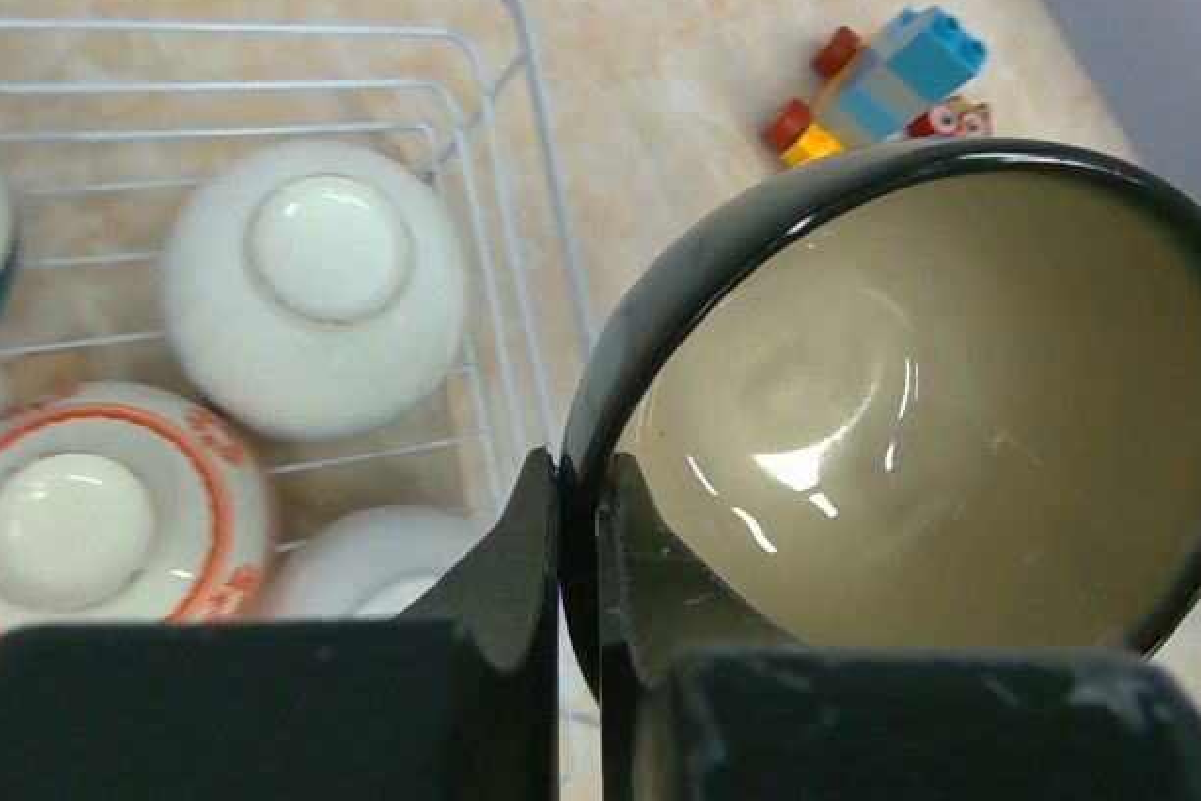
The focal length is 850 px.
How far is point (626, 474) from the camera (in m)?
0.128
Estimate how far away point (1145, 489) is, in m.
0.158
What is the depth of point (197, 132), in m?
0.351
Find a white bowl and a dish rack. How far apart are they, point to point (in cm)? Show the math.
White bowl: pixel (314, 254), depth ≈ 28.2 cm
Dish rack: pixel (124, 67), depth ≈ 36.4 cm
Difference in the image plane ≈ 14.3 cm
Depth difference = 36.4 - 28.2 = 8.2 cm
Distance = √(difference in the image plane² + depth difference²) = √(14.3² + 8.2²) = 16.5 cm
